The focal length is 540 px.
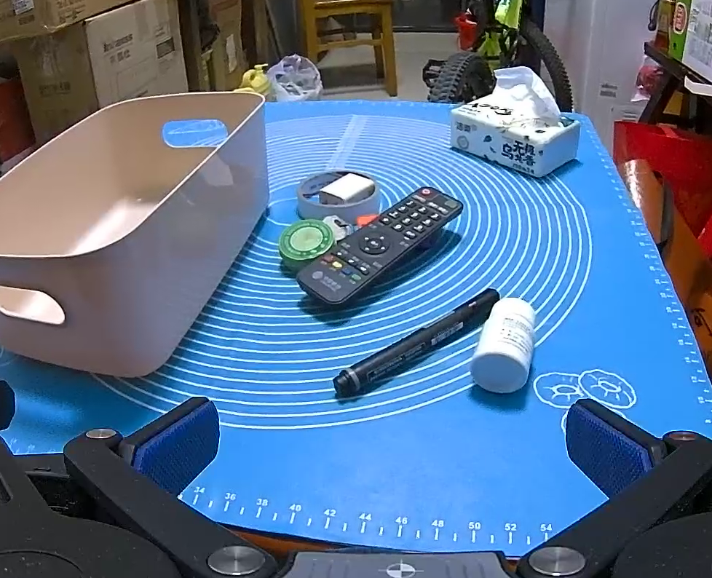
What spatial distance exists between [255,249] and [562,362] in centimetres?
30.0

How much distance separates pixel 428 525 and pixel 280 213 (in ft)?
1.23

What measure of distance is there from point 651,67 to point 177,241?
1.49 metres

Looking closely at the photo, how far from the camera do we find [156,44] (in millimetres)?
1260

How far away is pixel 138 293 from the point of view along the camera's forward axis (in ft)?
1.11

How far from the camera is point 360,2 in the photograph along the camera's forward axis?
6.751 feet

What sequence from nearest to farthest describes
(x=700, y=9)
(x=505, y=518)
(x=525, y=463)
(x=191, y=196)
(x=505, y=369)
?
(x=505, y=518)
(x=525, y=463)
(x=505, y=369)
(x=191, y=196)
(x=700, y=9)

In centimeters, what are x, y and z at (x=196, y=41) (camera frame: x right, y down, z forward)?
(-48.7, -72.7, 145.7)

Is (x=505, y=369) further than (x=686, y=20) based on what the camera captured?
No

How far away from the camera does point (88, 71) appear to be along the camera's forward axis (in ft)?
3.47

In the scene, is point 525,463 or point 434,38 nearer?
point 525,463

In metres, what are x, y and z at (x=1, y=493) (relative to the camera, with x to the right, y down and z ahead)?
(-0.059, 0.034, 0.072)

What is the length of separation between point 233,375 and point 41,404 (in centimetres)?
16.0

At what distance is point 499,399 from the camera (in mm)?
351

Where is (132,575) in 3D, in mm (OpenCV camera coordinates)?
(-26, 33, 53)

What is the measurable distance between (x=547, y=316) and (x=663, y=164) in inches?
36.13

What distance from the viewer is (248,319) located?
43.6cm

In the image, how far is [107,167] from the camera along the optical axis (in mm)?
567

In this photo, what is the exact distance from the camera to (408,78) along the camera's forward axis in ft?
8.21

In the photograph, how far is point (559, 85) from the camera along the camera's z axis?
1.55 metres

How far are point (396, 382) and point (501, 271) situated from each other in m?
0.16

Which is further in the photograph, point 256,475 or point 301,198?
point 301,198

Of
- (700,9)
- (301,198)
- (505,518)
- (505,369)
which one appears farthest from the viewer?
(700,9)
